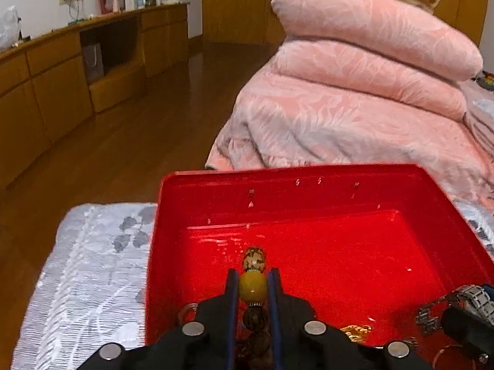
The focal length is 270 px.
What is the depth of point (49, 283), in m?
0.19
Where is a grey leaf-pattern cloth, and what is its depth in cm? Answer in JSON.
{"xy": [83, 294], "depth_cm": 19.2}
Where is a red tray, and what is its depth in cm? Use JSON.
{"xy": [341, 188], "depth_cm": 24.5}
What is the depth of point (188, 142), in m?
1.30
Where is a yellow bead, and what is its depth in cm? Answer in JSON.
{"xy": [253, 286], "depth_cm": 11.6}
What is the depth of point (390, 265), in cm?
23.1
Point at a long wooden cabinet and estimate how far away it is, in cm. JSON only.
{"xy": [53, 91], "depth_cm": 105.0}
